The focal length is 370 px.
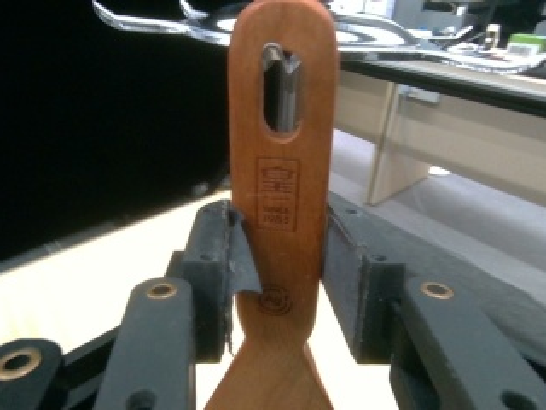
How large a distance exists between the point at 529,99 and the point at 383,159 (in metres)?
0.91

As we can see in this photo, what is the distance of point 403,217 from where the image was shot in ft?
6.41

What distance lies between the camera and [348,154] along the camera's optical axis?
8.037 ft

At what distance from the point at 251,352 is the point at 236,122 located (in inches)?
2.63

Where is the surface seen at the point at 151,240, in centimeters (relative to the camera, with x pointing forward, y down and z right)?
(63.8, 6.2, -21.6)

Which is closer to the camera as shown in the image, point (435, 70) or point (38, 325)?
point (38, 325)

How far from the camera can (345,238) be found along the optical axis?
86mm

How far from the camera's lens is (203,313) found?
0.251ft

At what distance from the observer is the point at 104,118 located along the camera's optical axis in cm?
67.5

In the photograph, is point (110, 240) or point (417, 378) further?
point (110, 240)

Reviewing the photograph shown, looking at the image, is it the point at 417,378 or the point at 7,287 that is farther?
the point at 7,287

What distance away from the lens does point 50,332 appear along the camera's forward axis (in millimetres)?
469

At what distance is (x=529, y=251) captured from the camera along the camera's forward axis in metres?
1.79

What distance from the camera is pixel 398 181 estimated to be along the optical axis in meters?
2.05

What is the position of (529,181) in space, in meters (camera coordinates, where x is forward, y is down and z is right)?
(1.466, -0.086, 0.956)
